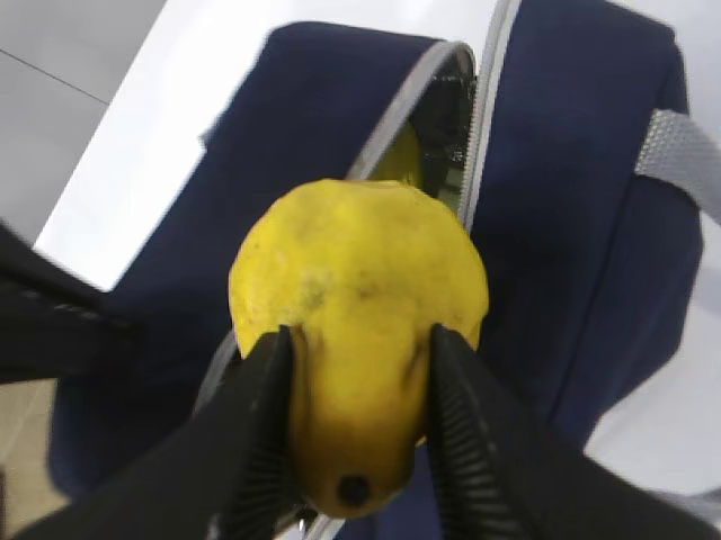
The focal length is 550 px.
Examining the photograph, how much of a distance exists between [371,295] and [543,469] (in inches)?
1.76

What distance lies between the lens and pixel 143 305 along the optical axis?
0.18 metres

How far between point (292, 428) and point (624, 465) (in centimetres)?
25.4

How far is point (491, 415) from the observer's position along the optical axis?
0.08 meters

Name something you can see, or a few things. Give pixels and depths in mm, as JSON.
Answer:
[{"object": "pear", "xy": [362, 293], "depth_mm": 104}]

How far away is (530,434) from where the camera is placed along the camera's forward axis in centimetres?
7.9

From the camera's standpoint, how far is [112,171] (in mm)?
535

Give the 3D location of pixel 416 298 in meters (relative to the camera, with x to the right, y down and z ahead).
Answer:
(0.011, 0.010, 0.110)

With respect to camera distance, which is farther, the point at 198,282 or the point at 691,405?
the point at 691,405

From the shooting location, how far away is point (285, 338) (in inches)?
4.31

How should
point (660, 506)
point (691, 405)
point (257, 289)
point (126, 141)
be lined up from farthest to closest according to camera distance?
point (126, 141), point (691, 405), point (257, 289), point (660, 506)

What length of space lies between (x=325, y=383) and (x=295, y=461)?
16 millimetres

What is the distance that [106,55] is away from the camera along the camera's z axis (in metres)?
0.58

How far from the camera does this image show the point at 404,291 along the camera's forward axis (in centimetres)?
10.8

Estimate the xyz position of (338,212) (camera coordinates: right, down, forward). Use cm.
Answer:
(-0.5, -0.8, 11.6)

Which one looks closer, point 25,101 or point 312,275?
point 312,275

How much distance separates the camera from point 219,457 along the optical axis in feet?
0.24

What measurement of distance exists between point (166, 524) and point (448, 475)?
2.05 inches
